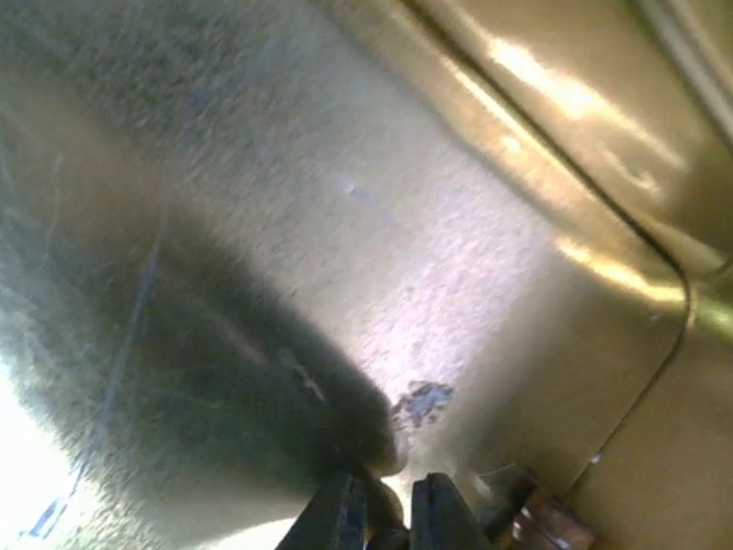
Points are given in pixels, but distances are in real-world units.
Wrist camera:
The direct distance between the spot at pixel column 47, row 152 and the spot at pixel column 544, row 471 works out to 4.0 inches.
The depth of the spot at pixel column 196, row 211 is 3.2 inches.
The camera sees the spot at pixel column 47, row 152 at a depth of 2.9 inches.
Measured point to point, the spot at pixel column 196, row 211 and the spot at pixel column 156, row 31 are 0.9 inches apart.
